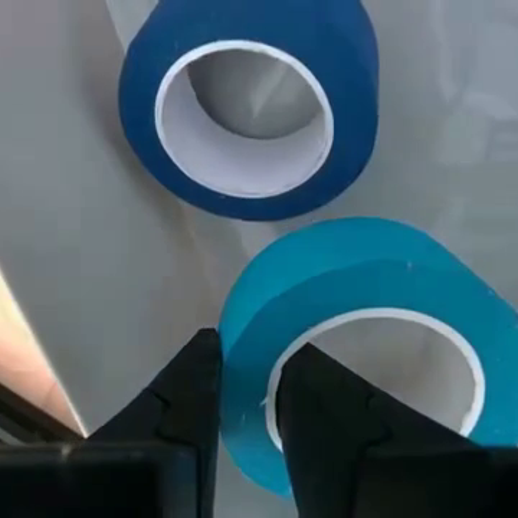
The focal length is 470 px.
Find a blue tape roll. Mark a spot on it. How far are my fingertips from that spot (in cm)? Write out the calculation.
Where the fingertips would meet: at (242, 345), depth ≈ 11.0 cm
Blue tape roll: at (261, 180), depth ≈ 12.2 cm
Ahead = object depth − fingertip depth = 12.2 − 11.0 = 1.2 cm
Right of the fingertips ≈ 0.6 cm
Down from the fingertips ≈ -4.1 cm
Straight-line distance = √(ahead² + right² + down²) = √(1.2² + 0.6² + (-4.1)²) = 4.3 cm
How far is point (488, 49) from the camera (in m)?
0.117
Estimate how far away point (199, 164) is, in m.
0.123
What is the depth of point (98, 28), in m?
0.128
